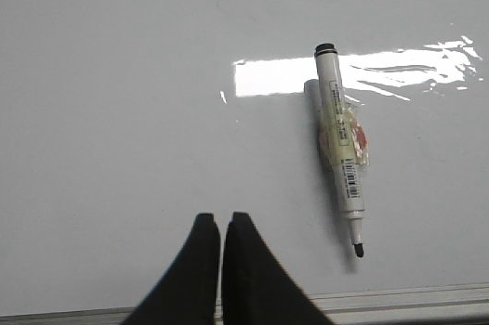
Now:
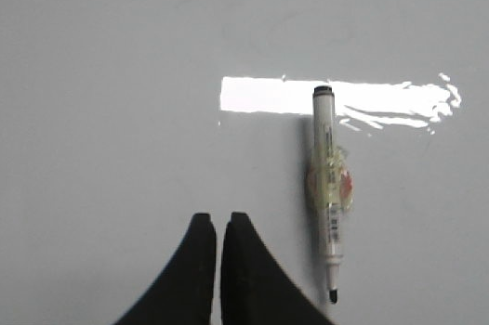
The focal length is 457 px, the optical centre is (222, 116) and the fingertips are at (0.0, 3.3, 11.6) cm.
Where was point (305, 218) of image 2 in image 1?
[321, 178]
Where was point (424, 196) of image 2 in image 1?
[444, 144]
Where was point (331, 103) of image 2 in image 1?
[334, 60]
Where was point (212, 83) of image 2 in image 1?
[214, 60]
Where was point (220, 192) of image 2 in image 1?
[234, 165]
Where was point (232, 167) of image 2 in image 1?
[243, 139]
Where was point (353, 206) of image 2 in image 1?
[370, 160]
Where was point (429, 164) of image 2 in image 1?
[446, 113]
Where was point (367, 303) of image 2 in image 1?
[395, 254]
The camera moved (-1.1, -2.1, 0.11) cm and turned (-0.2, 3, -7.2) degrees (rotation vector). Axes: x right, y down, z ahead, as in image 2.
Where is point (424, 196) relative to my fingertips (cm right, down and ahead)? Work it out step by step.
Same point in image 1: (444, 144)
Lens distortion: small
Corrected for the turn = (444, 144) rotated by (0.2, -3, 7.2) degrees = (410, 167)
Parallax in y = 167 - 196 = -29 px
Pixels from centre = 167 - 116 = 51 px
Depth = (focal length * move down - pixels from centre * move ahead) / parallax = (457 * (-2.1) - 51 * 0.11) / (-29) = (-959.7 - 5.61) / (-29) = -965.31 / (-29) = 33.3 cm
Right of the camera = (x - centre x) * depth / focal length = (424 - 222) * 33.3 / 457 = 14.7 cm
Down from the camera = (y - centre y) * depth / focal length = (196 - 116) * 33.3 / 457 = 5.8 cm
Offset = (right, down, depth) - fingertips = (14.7, 5.8, 33.3) - (0.0, 3.3, 11.6) = (14.7, 2.5, 21.7) cm
Between the fingers? no
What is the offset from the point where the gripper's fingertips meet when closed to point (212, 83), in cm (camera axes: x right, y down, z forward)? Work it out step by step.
Same point in image 1: (214, 60)
Lens distortion: small
Corrected for the turn = (214, 60) rotated by (0.2, -3, 7.2) degrees = (197, 56)
Parallax in y = 56 - 83 = -27 px
Pixels from centre = 56 - 116 = -60 px
Depth = (focal length * move down - pixels from centre * move ahead) / parallax = (457 * (-2.1) - (-60) * 0.11) / (-27) = (-959.7 - (-6.6)) / (-27) = -953.1 / (-27) = 35.3 cm
Right of the camera = (x - centre x) * depth / focal length = (212 - 222) * 35.3 / 457 = -0.8 cm
Down from the camera = (y - centre y) * depth / focal length = (83 - 116) * 35.3 / 457 = -2.5 cm
Offset = (right, down, depth) - fingertips = (-0.8, -2.5, 35.3) - (0.0, 3.3, 11.6) = (-0.8, -5.8, 23.7) cm
Between the fingers? no
